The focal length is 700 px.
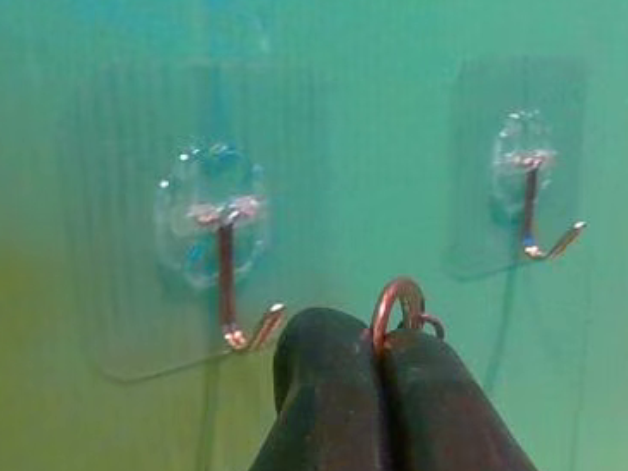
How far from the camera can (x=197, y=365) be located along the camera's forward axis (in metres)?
0.157

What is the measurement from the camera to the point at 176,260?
0.149 m

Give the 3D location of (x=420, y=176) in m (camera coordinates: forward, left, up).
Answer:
(0.186, -0.028, 0.015)

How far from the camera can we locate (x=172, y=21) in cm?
14.0

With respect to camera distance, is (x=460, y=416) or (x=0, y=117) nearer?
(x=460, y=416)

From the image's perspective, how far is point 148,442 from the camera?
0.153m

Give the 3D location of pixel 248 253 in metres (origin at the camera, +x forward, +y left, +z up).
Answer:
(0.159, 0.015, -0.004)

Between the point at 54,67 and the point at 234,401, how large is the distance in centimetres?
8.3

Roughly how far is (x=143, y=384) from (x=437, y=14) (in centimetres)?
11.5

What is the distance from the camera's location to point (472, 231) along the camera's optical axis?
200 mm

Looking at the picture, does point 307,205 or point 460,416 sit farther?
point 307,205

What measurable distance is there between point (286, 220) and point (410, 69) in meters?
0.051

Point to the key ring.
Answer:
(398, 313)

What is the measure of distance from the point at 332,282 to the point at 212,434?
0.152ft

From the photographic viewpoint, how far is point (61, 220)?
134 millimetres

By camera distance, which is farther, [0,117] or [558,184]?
[558,184]

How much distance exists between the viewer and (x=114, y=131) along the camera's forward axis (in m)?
0.137

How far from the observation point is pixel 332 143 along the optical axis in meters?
0.167
